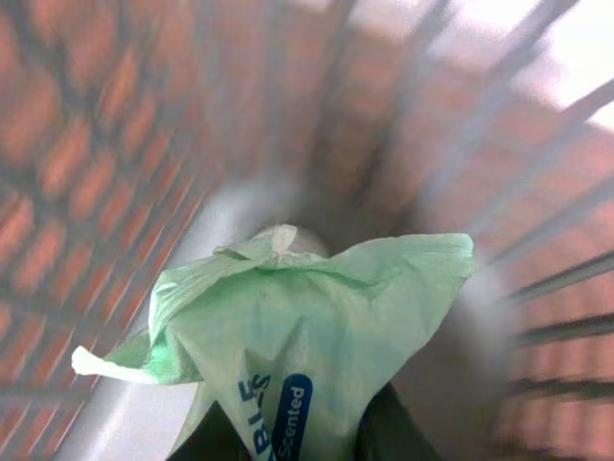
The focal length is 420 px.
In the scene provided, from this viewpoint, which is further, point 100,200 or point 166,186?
point 166,186

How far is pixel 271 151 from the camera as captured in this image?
262 millimetres

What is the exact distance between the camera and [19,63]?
0.373 feet

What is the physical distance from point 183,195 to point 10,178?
10.2 centimetres

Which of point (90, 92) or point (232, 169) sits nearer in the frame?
point (90, 92)

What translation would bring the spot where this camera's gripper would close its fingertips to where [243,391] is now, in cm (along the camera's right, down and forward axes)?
(-0.8, -0.5, -2.0)

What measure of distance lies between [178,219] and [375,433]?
186mm

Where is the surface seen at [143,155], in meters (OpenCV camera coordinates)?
(-0.072, -0.033, 0.180)

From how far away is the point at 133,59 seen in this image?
0.499 ft

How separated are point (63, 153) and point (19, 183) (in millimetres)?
18

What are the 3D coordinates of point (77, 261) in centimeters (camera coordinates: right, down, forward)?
(-9.3, 1.3, 16.6)

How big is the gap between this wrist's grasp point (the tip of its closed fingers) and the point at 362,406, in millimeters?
26

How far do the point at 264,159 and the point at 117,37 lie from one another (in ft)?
0.426

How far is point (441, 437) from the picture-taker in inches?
9.03

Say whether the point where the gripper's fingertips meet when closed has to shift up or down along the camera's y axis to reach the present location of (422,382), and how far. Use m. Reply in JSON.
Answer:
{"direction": "down", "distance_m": 0.053}

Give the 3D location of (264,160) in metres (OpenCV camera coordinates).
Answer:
(-0.027, -0.044, 0.264)

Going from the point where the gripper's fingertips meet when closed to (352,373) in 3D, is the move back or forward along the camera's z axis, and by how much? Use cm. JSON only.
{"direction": "back", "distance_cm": 1.7}

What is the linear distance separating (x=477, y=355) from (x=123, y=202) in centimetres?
21.0

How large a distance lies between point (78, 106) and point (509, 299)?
0.241 metres

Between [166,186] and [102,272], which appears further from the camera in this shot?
[166,186]

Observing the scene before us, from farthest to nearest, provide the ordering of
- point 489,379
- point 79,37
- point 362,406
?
point 489,379, point 79,37, point 362,406

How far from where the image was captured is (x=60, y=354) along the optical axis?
0.177m

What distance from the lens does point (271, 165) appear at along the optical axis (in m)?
0.266

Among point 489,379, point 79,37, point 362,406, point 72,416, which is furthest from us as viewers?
point 489,379

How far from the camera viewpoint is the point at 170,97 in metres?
0.182

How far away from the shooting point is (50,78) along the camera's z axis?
0.124 m

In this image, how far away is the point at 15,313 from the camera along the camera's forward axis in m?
0.146
